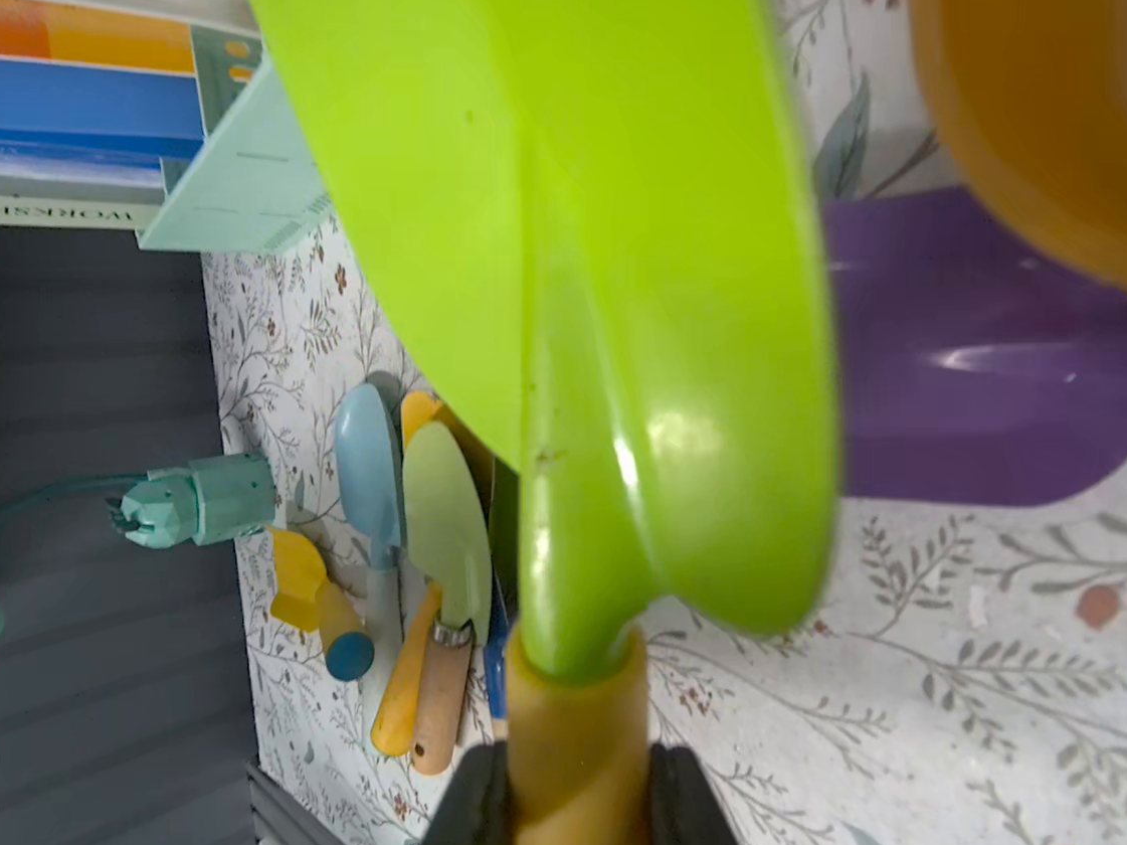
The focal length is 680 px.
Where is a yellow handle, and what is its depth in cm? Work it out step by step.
Pixel: (579, 728)
Edges: (514, 819), (646, 819)
Size in the image = 646 - 514 = 132 px
Real size ≈ 1.5 cm
Distance from the camera = focal length · real size / size in the image = 680 · 1.5 / 132 = 7.7 cm
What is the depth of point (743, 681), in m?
0.231
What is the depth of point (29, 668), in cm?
56.8
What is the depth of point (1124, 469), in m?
0.152
